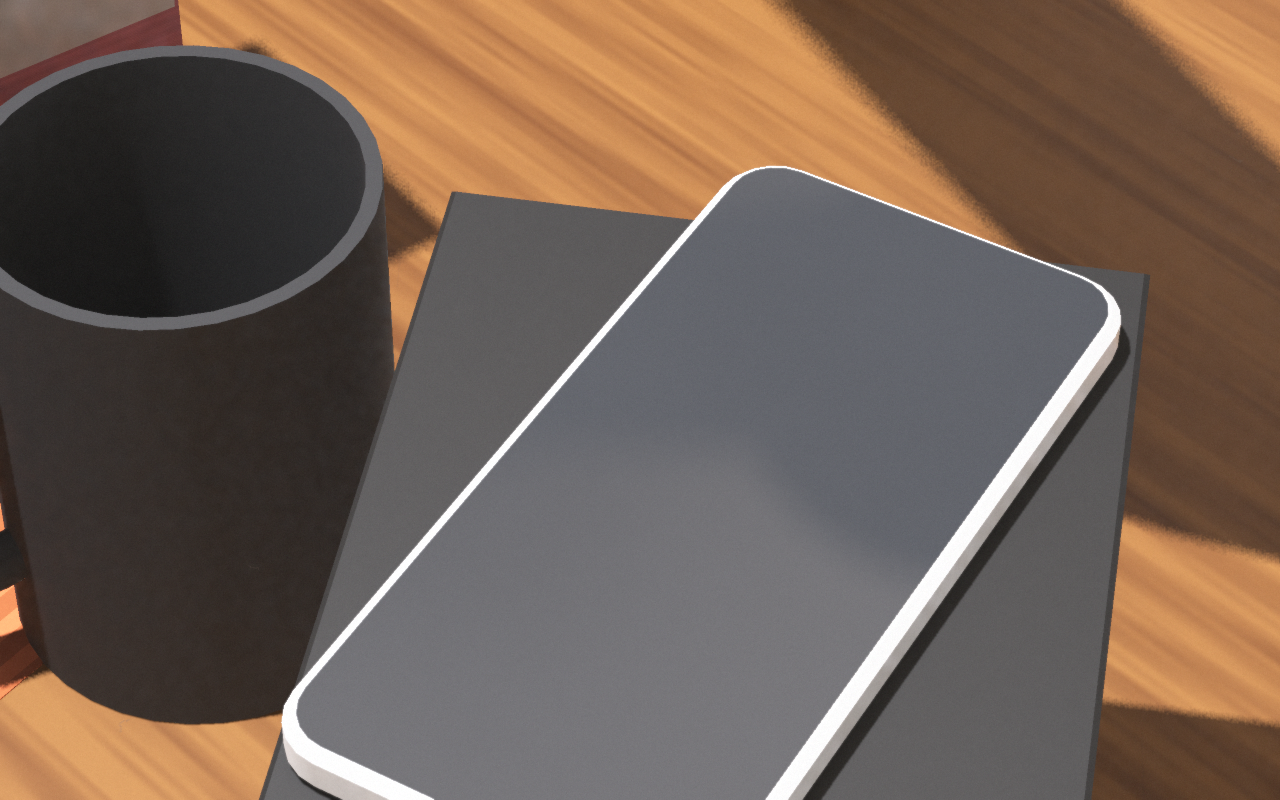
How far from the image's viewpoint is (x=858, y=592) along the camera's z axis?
0.537 metres

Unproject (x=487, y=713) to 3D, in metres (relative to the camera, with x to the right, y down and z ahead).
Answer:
(-0.021, 0.044, 0.520)

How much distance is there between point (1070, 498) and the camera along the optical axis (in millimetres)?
562

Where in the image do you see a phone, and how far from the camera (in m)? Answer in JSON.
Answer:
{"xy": [714, 516], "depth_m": 0.548}

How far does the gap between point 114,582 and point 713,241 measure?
13.9 cm

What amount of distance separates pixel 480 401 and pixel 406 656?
2.40 inches

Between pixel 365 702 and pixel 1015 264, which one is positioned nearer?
pixel 365 702

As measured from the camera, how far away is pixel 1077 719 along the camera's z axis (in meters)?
0.531

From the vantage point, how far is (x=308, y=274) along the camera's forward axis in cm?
62.4

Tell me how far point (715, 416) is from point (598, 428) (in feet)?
0.059

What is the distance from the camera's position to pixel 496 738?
517 mm

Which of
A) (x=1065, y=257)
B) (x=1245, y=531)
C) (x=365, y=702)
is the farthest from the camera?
(x=1065, y=257)

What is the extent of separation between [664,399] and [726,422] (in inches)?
0.42

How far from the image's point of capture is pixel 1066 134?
0.805 m

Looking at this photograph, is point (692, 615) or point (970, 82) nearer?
point (692, 615)

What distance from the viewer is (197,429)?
24.86 inches

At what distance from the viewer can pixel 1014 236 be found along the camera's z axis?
78.1 cm

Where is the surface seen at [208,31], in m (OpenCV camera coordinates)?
(-0.096, -0.082, 0.828)
